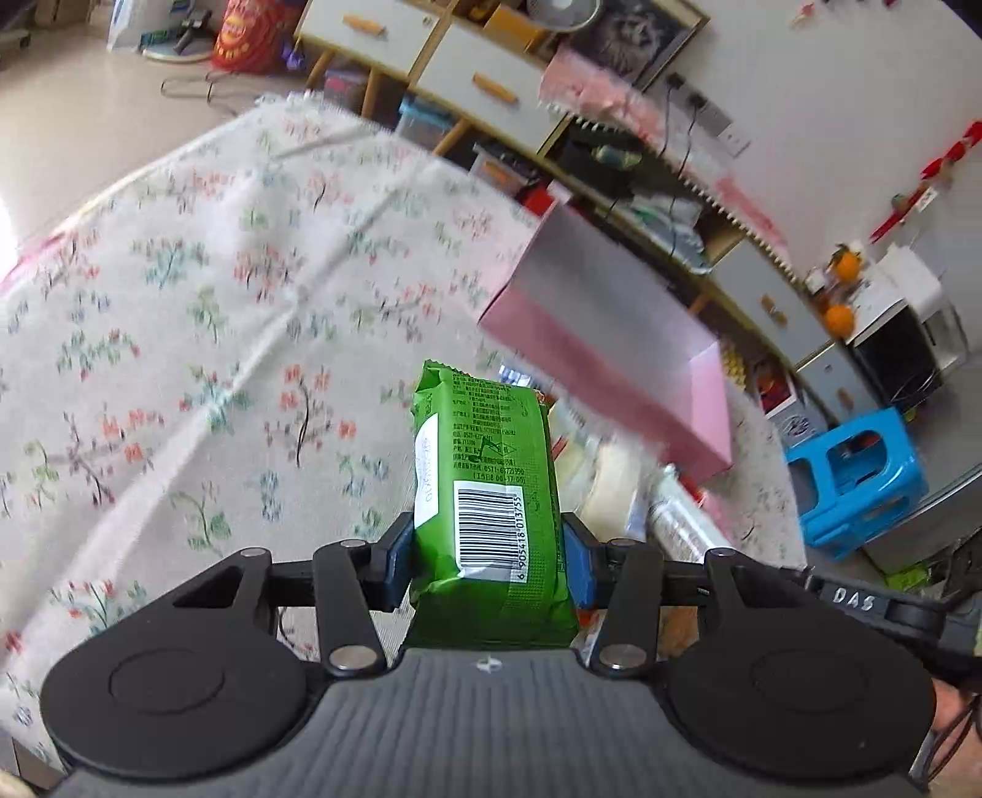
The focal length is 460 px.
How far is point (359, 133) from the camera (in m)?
0.396
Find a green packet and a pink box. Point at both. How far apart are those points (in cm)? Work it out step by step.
Green packet: pixel (489, 585), depth ≈ 11.5 cm
Pink box: pixel (581, 309), depth ≈ 42.5 cm
Difference across the image ≈ 17.4 cm
Depth difference = 42.5 - 11.5 = 31.0 cm
Total distance = √(difference across the image² + depth difference²) = √(17.4² + 31.0²) = 35.5 cm
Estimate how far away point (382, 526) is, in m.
0.221
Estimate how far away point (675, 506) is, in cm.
29.6
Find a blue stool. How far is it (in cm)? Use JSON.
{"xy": [854, 461], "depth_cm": 129.0}
